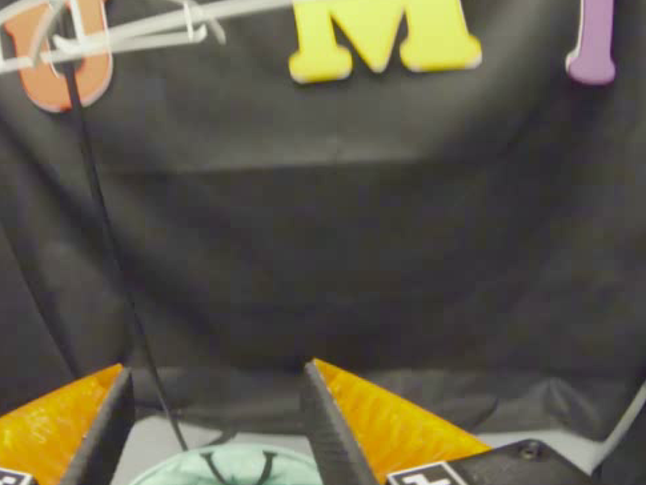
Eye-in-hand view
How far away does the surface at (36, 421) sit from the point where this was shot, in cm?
~8.2 cm
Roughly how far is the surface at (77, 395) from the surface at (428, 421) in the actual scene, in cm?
~9.7 cm
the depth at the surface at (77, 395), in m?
~0.102 m
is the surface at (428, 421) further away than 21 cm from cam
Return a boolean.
false
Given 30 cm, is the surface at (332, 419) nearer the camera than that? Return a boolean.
true
